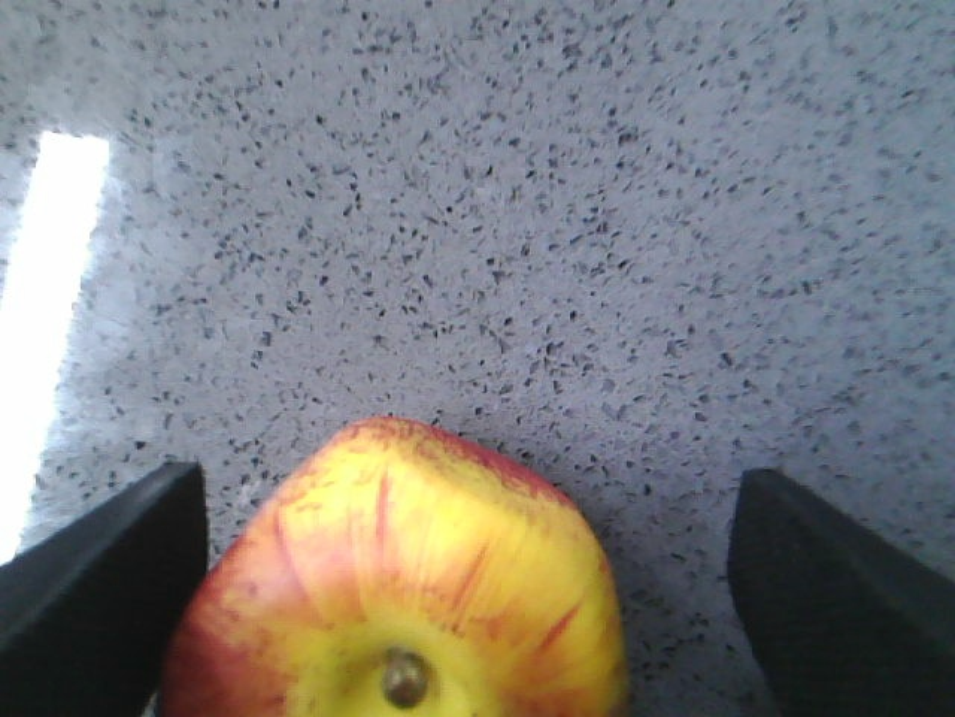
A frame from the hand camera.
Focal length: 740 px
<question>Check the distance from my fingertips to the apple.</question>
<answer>27 mm.</answer>
